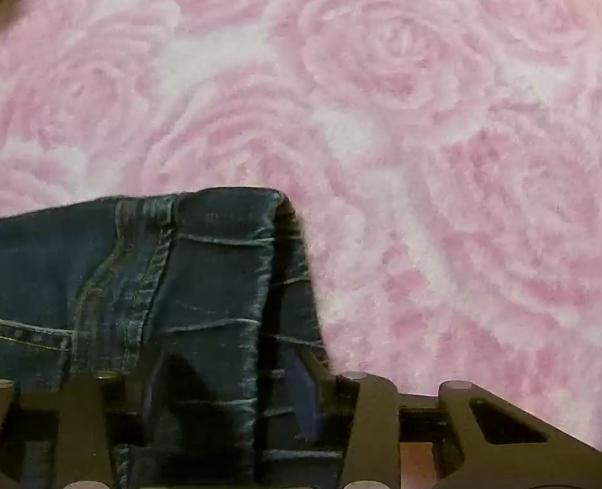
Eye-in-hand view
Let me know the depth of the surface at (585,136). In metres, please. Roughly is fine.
approx. 0.20 m

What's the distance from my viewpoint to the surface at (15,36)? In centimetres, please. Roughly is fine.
approx. 32 cm

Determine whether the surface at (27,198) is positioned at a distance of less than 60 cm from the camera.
yes

